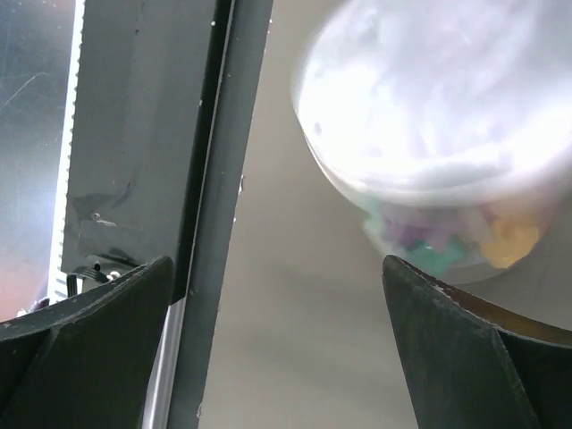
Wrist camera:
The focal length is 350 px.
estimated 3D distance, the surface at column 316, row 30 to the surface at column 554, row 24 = 11.9 cm
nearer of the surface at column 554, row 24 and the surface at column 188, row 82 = the surface at column 554, row 24
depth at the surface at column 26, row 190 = 31.2 cm
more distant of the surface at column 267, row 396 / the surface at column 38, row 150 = the surface at column 38, row 150
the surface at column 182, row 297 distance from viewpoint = 27.7 cm
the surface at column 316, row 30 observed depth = 21.1 cm
